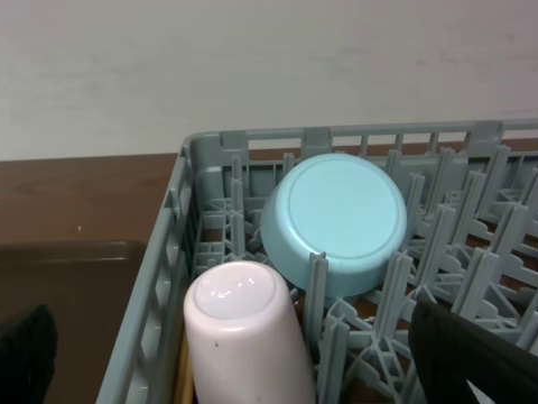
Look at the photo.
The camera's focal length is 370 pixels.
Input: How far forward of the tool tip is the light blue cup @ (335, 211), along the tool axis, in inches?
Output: Around 7 inches.
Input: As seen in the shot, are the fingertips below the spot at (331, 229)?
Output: Yes.
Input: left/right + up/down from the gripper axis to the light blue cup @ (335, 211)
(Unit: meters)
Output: Right by 0.08 meters, down by 0.05 meters.
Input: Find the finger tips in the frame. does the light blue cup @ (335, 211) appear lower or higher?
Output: Higher.
